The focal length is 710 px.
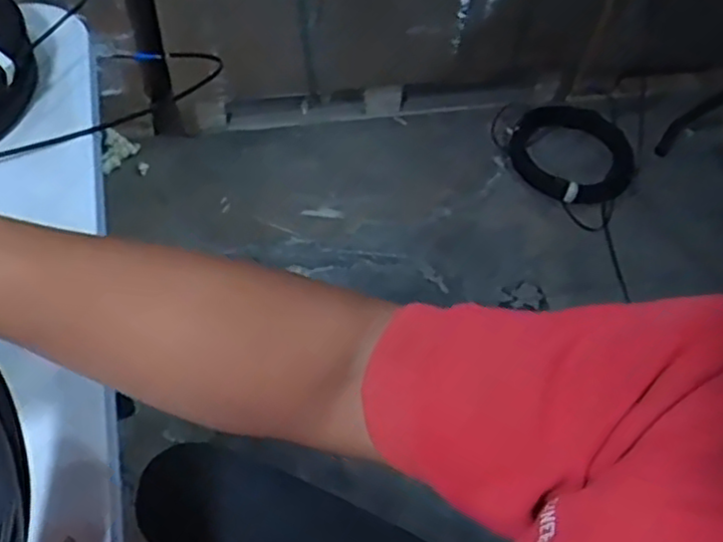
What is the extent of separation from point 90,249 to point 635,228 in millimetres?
1366

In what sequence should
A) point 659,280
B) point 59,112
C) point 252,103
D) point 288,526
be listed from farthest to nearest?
point 252,103 > point 659,280 > point 59,112 > point 288,526

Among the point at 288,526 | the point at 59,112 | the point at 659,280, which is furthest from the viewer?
the point at 659,280

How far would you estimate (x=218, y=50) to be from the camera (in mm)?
1541

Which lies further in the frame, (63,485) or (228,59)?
(228,59)

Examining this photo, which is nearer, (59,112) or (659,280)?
(59,112)

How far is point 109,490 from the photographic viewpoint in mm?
508

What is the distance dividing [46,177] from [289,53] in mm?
1011

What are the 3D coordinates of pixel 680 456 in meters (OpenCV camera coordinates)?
(0.114, 0.066, 0.255)

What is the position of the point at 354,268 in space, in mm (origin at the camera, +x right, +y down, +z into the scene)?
(-15, -5, 1476)

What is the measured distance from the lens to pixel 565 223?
156.8 centimetres

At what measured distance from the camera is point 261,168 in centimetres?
163.4

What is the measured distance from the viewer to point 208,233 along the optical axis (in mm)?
1526

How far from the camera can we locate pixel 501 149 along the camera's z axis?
167.3cm

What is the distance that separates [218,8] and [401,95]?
1.637 feet

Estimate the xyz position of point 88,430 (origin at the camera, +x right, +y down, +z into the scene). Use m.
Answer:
(-0.200, 0.117, 0.520)

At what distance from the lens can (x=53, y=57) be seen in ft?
2.549

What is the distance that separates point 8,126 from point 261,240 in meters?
0.865

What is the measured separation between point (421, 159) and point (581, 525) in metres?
1.446

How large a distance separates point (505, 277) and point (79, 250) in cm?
125.0

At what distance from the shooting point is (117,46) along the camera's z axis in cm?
147.7

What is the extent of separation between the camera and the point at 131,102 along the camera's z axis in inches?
64.87
